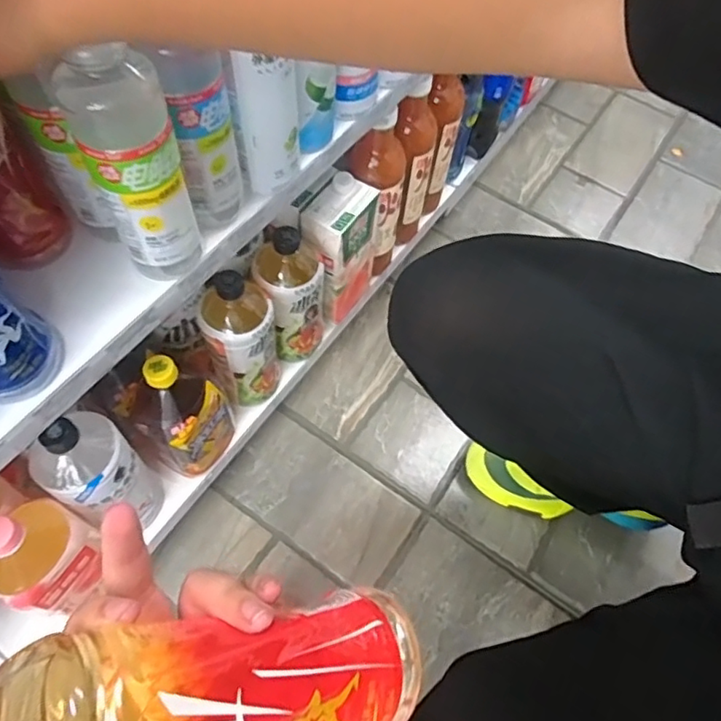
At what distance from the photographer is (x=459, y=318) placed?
42.0 centimetres

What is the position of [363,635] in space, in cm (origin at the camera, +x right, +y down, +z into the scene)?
(0.1, 13.2, 27.5)

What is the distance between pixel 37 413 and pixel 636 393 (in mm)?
435

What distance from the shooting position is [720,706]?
36.7 centimetres

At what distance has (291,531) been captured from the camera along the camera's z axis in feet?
2.585

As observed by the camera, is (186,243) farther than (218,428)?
No

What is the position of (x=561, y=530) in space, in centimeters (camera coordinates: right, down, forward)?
(28.2, 23.8, 80.1)

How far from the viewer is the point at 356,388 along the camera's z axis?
0.899 m

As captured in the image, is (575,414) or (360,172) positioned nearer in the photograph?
(575,414)

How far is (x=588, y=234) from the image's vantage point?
1.115 meters

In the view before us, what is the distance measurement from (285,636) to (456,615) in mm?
548

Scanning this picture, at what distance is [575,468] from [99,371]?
39.1 centimetres

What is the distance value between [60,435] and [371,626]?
349 mm

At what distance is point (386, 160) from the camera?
71.7 cm

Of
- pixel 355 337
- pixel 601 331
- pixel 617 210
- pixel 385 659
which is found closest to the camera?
pixel 385 659

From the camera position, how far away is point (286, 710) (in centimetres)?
23.8

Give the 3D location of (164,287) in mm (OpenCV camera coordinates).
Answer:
(-165, -62, 480)

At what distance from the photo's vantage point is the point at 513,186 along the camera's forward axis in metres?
1.119

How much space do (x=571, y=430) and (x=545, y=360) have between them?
57mm

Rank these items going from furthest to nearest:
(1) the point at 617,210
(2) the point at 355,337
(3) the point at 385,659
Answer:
(1) the point at 617,210 → (2) the point at 355,337 → (3) the point at 385,659

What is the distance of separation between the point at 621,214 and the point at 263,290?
0.776 metres

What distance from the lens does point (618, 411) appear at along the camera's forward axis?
41.3 centimetres

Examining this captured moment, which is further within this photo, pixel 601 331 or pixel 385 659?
pixel 601 331
